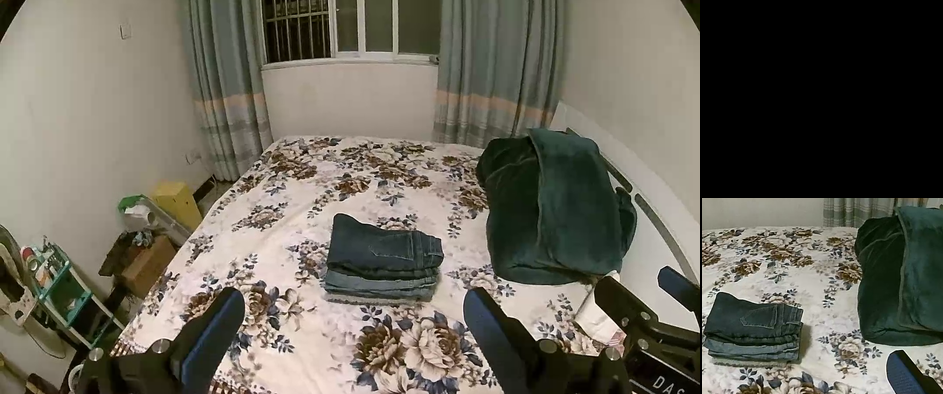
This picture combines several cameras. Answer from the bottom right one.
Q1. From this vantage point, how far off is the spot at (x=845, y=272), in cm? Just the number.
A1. 121

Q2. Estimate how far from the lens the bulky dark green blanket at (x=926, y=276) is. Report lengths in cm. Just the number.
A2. 81

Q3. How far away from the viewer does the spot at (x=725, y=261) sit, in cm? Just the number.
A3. 129

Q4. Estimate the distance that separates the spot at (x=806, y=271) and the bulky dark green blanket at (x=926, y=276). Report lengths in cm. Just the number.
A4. 64

